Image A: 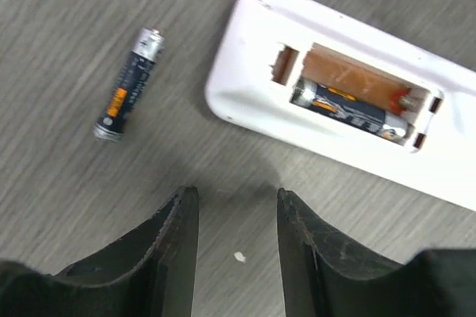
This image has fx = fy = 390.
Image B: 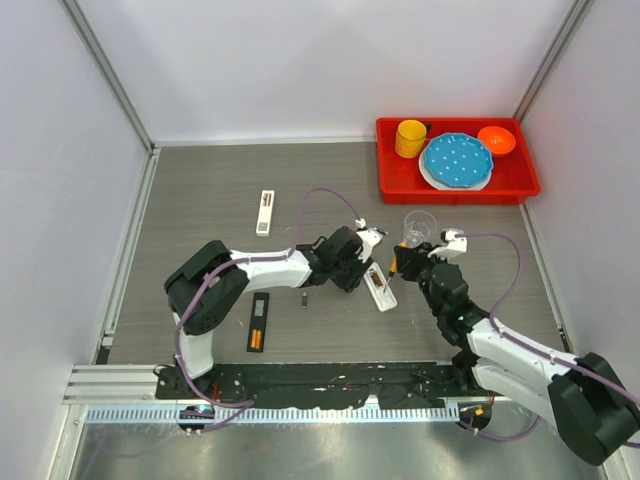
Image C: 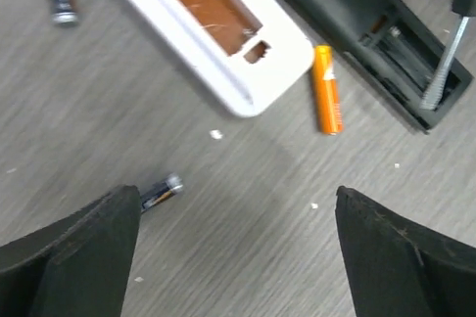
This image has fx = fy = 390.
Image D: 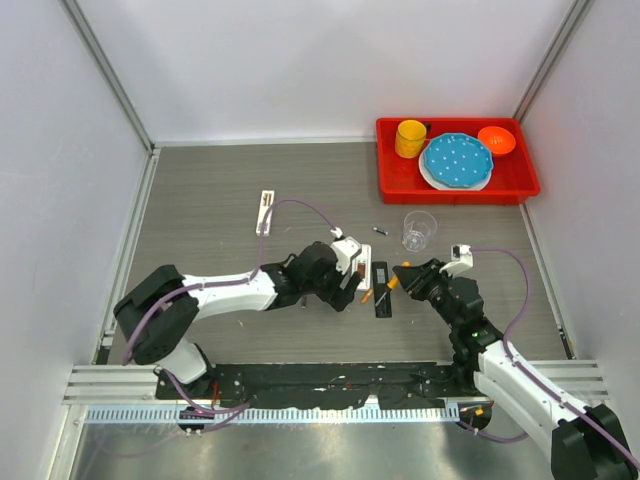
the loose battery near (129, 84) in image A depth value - 13.4 centimeters
